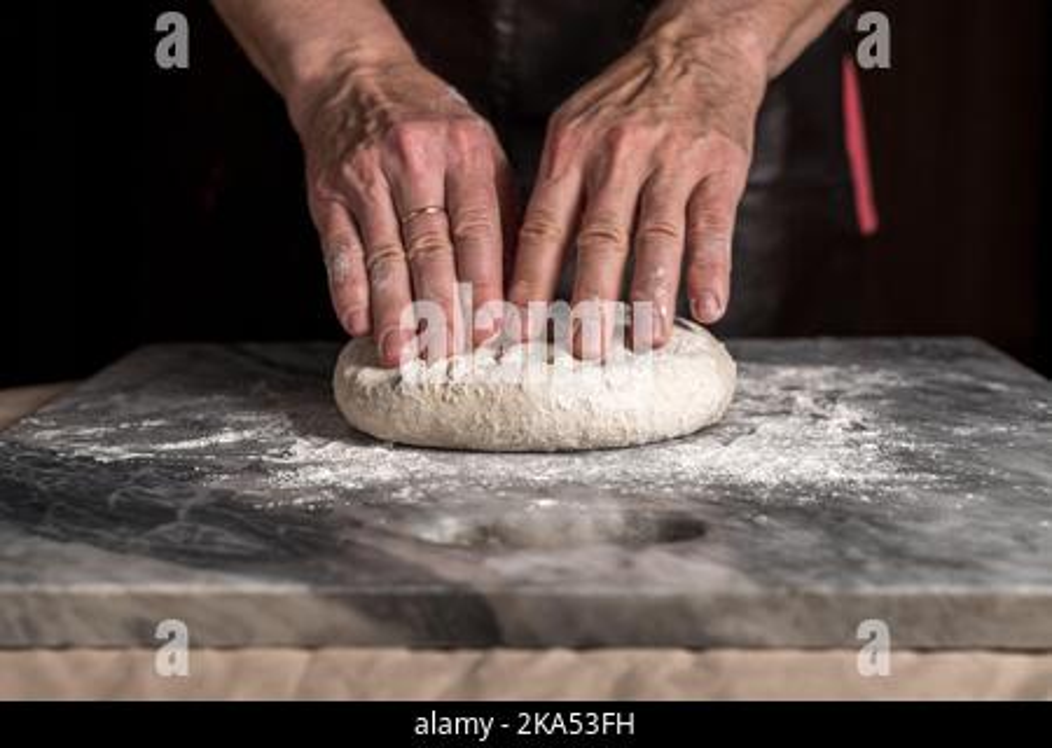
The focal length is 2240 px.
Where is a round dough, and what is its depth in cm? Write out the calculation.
Position in the image: (541, 396)
Endpoints: (340, 400), (732, 391)
Apparent size = sqrt((732 - 340)**2 + (400 - 391)**2) = 392 px
True size ~ 22.5 cm
Distance from the camera = focal length * true size / apparent size = 2240 * 22.5 / 392 = 128.6 cm
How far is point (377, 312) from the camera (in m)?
1.340
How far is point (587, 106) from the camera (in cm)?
140.4
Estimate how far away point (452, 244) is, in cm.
135.4
